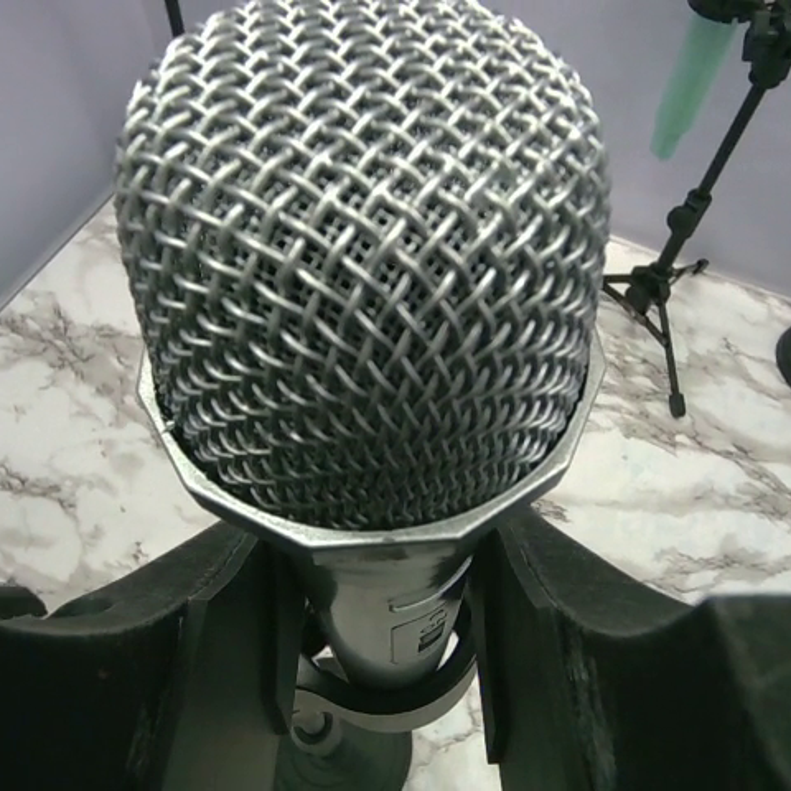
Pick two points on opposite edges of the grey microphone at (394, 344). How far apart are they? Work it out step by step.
Physical size: about 5.3 cm
Edge pixels: (145, 344), (595, 344)
Apparent size = 595 - 145 = 450 px
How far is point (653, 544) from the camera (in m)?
0.521
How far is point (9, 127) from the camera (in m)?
0.594
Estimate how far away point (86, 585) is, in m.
0.479
